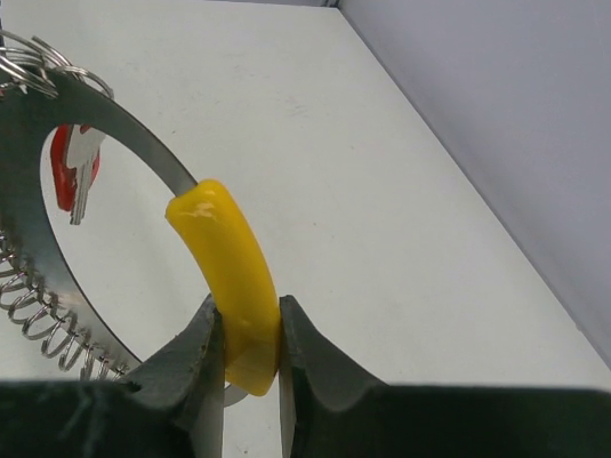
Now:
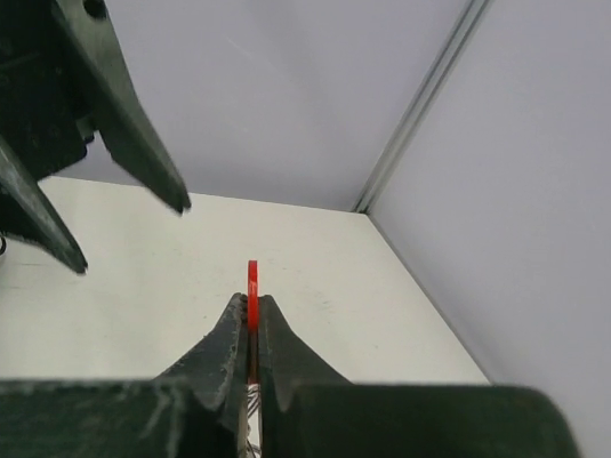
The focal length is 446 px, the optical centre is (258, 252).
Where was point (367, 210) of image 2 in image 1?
[338, 3]
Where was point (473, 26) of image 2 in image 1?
out of view
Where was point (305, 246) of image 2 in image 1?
[272, 49]
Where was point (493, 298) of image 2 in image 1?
[471, 87]
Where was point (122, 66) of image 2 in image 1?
moved
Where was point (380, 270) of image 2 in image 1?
[354, 70]
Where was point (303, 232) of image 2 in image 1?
[268, 34]
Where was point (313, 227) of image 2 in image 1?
[279, 28]
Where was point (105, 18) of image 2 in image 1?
moved
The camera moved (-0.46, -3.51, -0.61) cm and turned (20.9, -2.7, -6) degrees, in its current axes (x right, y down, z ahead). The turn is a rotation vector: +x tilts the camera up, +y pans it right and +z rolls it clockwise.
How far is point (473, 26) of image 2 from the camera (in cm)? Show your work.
Same point in image 1: out of view, so can't triangulate
Estimated depth ≈ 77.5 cm
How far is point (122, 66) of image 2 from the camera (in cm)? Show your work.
Same point in image 1: it moved, so can't triangulate
Estimated depth ≈ 16.3 cm
